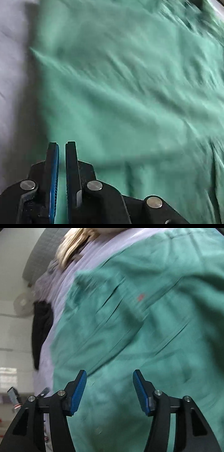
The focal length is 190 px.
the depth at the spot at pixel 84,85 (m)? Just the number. 0.167
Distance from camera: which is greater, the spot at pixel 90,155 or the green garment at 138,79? green garment at 138,79
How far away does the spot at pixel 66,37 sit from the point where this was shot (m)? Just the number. 0.191
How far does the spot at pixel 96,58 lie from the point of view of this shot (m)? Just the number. 0.196
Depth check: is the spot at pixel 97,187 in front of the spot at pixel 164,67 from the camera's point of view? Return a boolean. true
